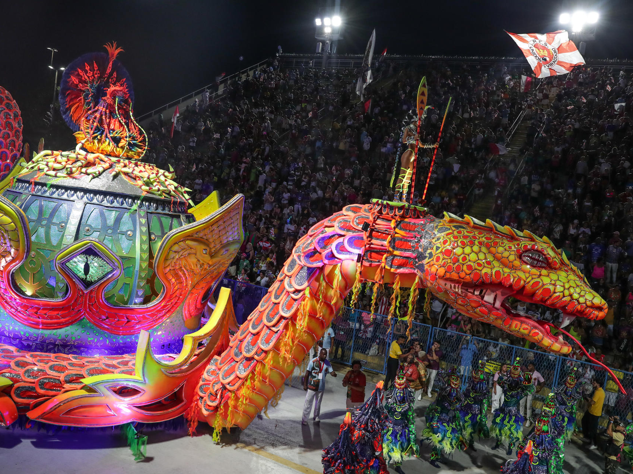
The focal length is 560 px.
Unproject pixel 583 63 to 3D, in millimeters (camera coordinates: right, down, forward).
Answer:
(6634, -4323, 13796)

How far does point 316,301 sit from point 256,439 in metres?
2.14

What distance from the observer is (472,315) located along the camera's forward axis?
5.26m

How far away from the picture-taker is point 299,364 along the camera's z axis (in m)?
6.32

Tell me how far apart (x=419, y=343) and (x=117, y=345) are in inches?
213

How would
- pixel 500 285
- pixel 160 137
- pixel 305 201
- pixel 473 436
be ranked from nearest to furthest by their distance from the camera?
pixel 500 285
pixel 473 436
pixel 305 201
pixel 160 137

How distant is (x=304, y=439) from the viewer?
713 cm

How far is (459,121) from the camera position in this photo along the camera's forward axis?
16.5 meters

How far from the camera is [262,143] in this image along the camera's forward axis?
17.3 m

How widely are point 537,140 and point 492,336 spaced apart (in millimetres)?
5935

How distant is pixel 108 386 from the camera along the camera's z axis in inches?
225

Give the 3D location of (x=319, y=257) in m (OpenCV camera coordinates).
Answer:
(0.03, 0.21, 5.81)

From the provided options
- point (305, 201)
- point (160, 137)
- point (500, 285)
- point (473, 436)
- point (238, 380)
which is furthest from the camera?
point (160, 137)

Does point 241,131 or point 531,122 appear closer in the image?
point 531,122

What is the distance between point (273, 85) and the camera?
20766mm

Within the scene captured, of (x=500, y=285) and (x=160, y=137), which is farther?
(x=160, y=137)

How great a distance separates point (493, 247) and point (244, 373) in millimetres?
2942

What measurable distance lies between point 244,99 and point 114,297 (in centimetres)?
1500

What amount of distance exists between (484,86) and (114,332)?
15.0m

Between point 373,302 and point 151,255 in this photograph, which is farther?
point 151,255

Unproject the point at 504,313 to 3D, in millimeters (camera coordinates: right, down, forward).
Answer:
(1700, 691, 5021)

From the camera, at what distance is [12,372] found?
5.66m

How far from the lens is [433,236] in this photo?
5.27 metres
